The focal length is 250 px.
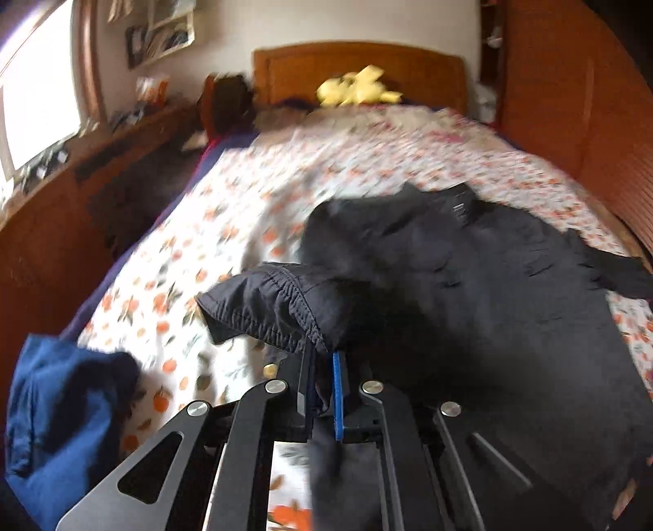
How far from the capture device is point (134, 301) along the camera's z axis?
1.078ft

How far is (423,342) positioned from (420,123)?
1.268m

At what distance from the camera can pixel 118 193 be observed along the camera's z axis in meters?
0.800

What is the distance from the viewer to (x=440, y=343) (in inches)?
9.96

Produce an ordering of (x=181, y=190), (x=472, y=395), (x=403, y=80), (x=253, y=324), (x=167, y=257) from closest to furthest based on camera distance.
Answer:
1. (x=253, y=324)
2. (x=472, y=395)
3. (x=167, y=257)
4. (x=181, y=190)
5. (x=403, y=80)

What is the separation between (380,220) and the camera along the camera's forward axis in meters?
0.412

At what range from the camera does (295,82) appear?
1291 mm

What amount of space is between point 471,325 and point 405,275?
0.112 meters

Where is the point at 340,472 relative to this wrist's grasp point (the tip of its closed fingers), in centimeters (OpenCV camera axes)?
(1.3, 13.3, 3.3)

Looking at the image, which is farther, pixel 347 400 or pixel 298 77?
pixel 298 77

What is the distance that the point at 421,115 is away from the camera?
1.122 metres

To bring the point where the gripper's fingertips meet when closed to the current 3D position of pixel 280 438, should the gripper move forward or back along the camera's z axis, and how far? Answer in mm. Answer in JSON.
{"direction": "back", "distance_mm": 63}

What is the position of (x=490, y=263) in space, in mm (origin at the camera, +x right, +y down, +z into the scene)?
(265, -18, 338)

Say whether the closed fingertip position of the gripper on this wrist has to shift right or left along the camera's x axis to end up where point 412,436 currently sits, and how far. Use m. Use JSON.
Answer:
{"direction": "right", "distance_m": 0.026}

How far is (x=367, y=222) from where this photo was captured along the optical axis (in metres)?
0.407

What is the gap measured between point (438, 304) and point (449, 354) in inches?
2.95

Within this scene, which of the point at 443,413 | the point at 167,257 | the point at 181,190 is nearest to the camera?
the point at 443,413

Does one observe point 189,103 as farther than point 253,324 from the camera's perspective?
Yes

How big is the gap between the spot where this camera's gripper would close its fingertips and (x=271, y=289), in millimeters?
39

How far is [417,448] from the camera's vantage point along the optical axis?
0.178 feet

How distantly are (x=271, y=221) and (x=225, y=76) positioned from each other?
37.26 inches

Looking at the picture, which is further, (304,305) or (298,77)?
(298,77)

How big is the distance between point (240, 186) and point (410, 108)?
1.157 meters

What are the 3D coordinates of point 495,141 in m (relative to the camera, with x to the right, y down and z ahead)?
(0.891, -0.695, 0.946)

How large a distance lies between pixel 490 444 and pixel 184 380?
0.952 ft

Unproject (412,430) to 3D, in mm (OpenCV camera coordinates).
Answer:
(26, 46, 61)

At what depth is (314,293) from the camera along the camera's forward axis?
0.392 feet
